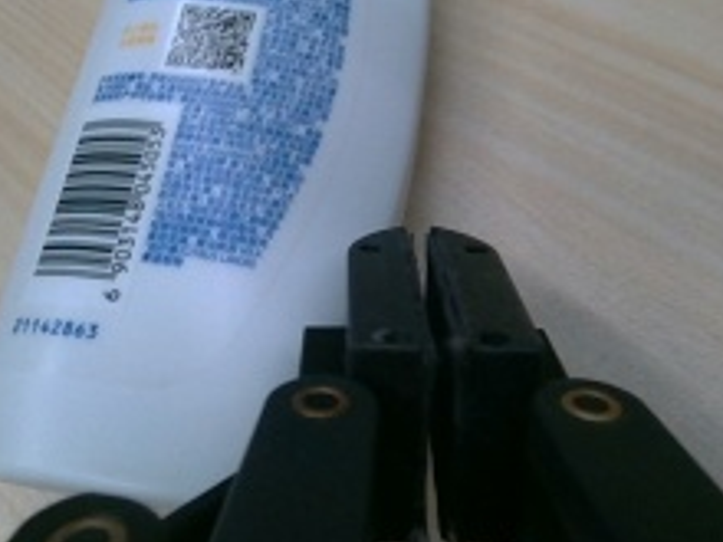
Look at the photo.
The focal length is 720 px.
distance camera the spot at column 208, row 126
Reply in plain English.

0.106 m.

Estimate the true distance between the spot at column 396, row 142 and the spot at column 448, row 198. Reply in plain English.

Around 0.029 m, point to point.

How far into the scene is the spot at column 432, row 54, counting from the camera? Reply in plain English.

Depth: 0.148 m.

Check which of the spot at column 396, row 142 and the spot at column 448, row 198 is farther from the camera. Reply in plain English.

The spot at column 448, row 198, it's more distant.

As seen in the photo, which lies farther from the camera: the spot at column 277, row 67 or the spot at column 425, row 103? Reply in plain English.

the spot at column 425, row 103

Report the depth value at the spot at column 593, row 218. Reply in plain English.

I'd estimate 0.130 m.

